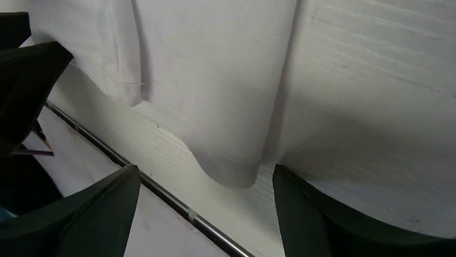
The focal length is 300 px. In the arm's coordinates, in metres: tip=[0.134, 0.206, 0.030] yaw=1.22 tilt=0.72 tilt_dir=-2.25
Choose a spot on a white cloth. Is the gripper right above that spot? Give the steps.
White cloth: at (79, 5)
Spot straight below the gripper: (232, 151)
Gap right in the image ~ -0.117 m
Gap up in the image ~ 0.055 m
Image right, in the arm's axes = (cos(yaw), sin(yaw)) = (cos(1.22), sin(1.22)) = (0.344, 0.939)
Image up, in the arm's axes = (-sin(yaw), cos(yaw)) = (-0.939, 0.344)
Move = gap right * image right + gap up * image up = -0.117 * (0.344, 0.939) + 0.055 * (-0.939, 0.344) = (-0.092, -0.091) m
New position = tip + move = (0.134, 0.206) + (-0.092, -0.091) = (0.042, 0.115) m
Length of the move = sqrt((-0.092)**2 + (-0.091)**2) = 0.129 m
Lined up (within 0.02 m)? 0.129 >= 0.02, so no
